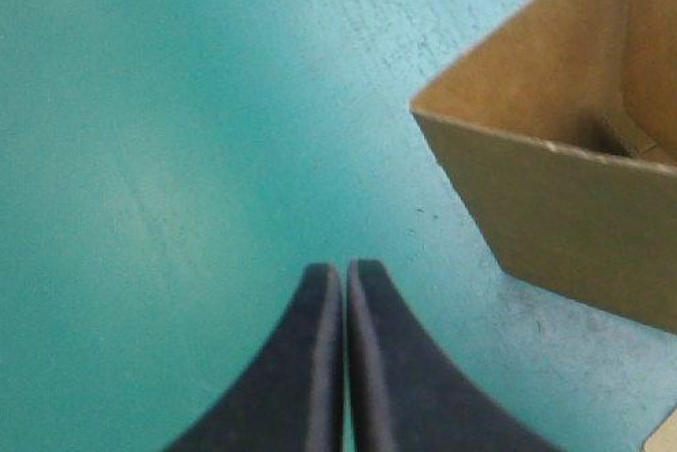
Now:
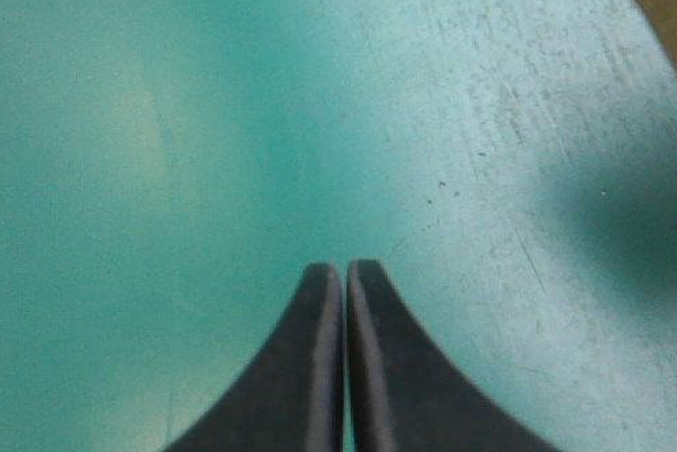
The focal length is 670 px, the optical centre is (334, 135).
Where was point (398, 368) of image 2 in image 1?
on the gripper
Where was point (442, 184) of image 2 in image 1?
[419, 211]
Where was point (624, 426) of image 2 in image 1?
[641, 408]
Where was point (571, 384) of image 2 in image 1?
[582, 377]
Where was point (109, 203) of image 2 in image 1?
[109, 301]
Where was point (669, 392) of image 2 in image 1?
[676, 364]
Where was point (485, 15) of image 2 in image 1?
[425, 43]
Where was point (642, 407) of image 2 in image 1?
[654, 385]
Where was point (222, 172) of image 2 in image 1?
[210, 246]
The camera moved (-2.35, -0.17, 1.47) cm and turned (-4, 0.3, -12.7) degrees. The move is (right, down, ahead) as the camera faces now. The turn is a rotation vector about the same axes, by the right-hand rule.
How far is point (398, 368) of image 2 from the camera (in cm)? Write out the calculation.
In image 1: it moves with the camera, so can't triangulate
Estimated depth ~ 8.2 cm
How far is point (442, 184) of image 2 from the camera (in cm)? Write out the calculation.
In image 1: (419, 211)
Lens distortion: small
With the camera's turn undone = (419, 211) rotated by (4, -0.3, 12.7) degrees = (401, 181)
Shift in x = 401 - 442 = -41 px
Pixels from centre = 401 - 334 = 67 px
Depth = (focal length * move right - pixels from centre * move ahead) / shift = (670 * (-2.35) - 67 * 1.47) / (-41) = (-1574.5 - 98.49) / (-41) = -1672.99 / (-41) = 40.8 cm
